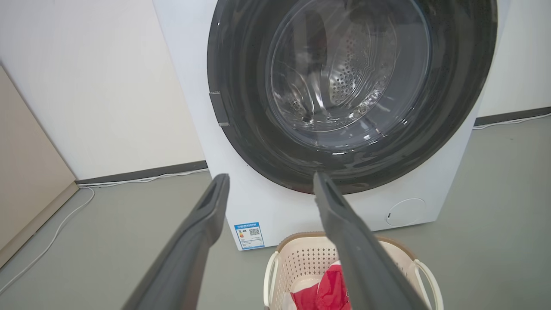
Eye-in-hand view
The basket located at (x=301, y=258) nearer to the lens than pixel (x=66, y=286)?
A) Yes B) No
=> A)
